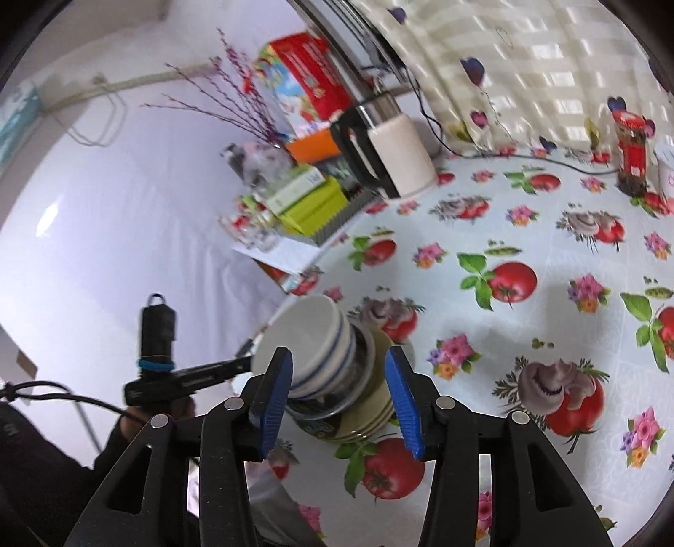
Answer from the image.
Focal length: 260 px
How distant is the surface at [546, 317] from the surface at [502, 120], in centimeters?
44.6cm
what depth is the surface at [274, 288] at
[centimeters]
131.7cm
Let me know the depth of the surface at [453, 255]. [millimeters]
353mm
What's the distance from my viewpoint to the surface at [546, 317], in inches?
8.2in
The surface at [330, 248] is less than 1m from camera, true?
yep
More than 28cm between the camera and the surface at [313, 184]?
yep
